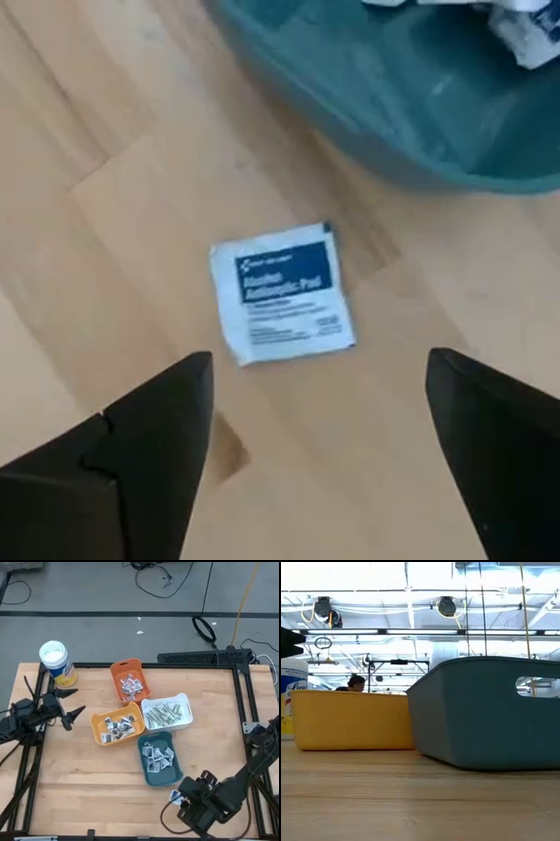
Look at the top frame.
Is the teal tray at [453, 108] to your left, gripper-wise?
No.
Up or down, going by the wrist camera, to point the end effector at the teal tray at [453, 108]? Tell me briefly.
Up, in the image.
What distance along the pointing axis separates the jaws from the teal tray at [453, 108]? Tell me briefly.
Approximately 101 mm.
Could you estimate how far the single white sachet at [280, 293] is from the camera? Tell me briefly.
Estimated at 187 mm.
